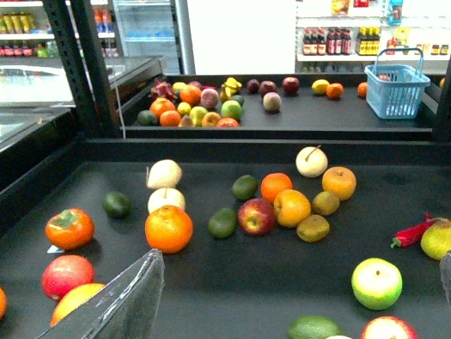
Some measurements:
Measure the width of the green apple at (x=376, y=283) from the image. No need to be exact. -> Approx. 8 cm.
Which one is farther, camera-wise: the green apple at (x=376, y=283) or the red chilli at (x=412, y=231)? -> The red chilli.
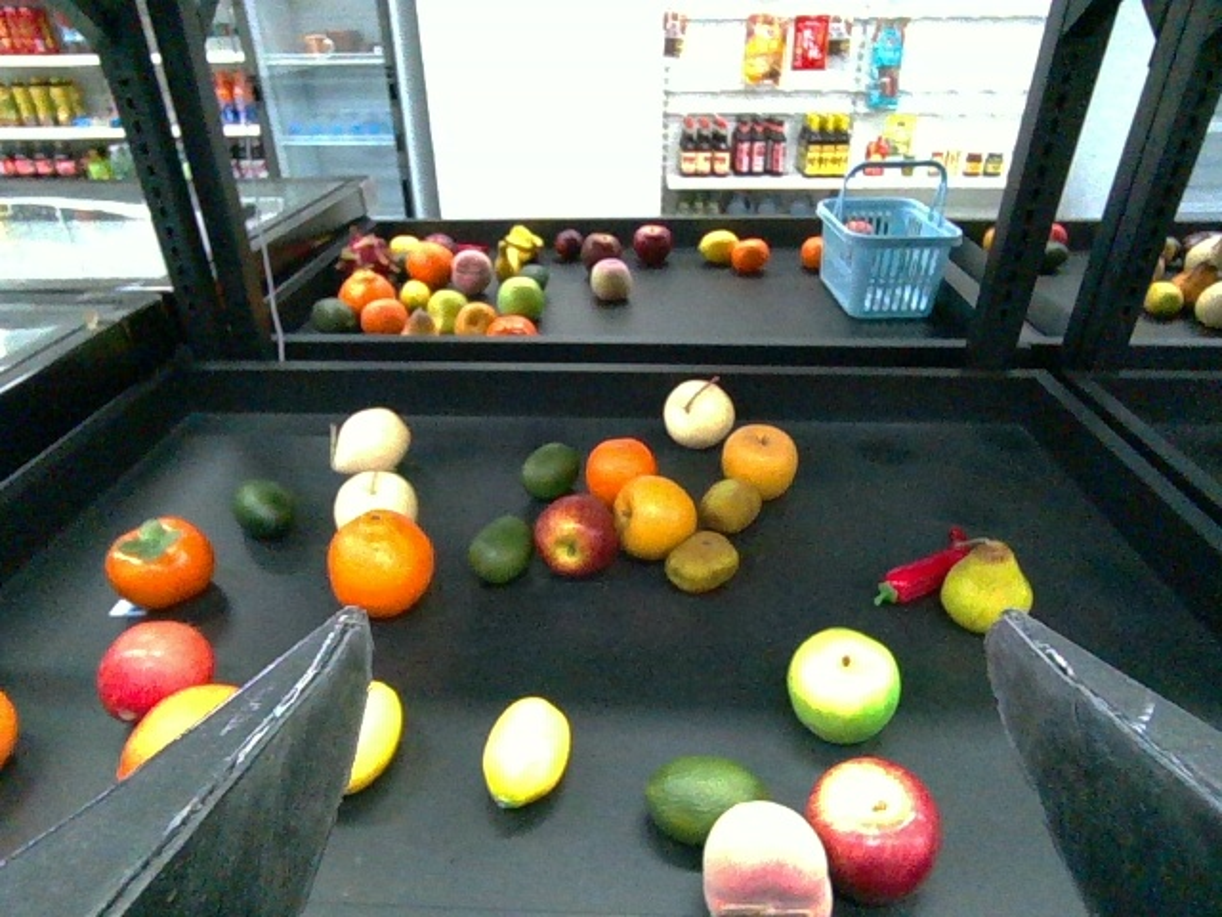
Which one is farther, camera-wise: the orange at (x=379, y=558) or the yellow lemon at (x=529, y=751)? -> The orange.
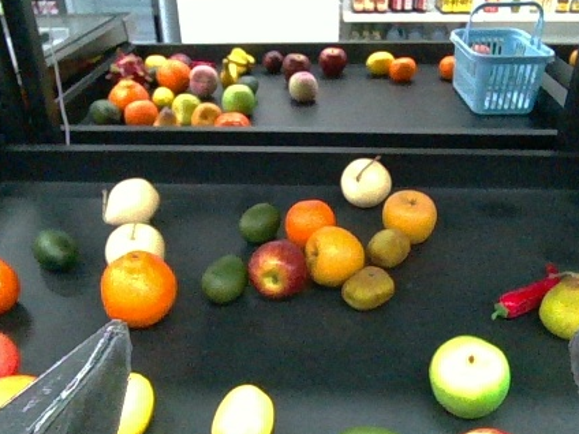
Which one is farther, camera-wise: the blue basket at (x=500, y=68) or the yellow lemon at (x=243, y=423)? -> The blue basket.
